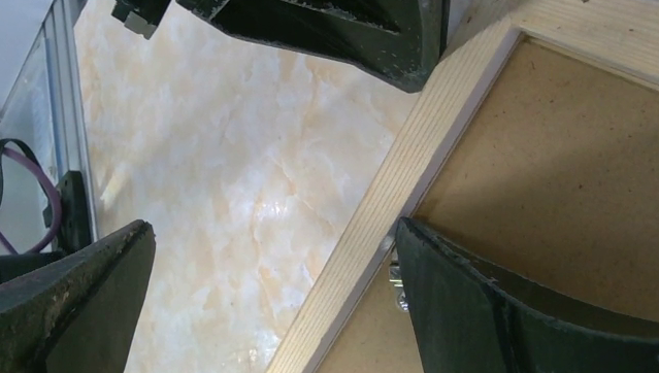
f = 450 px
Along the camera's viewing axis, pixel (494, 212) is 0.139 m out.
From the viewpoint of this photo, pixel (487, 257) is 0.141 m away.
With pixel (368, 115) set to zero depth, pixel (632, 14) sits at -0.069 m.
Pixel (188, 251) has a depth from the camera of 0.266 m.
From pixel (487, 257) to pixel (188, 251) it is 0.184 m.
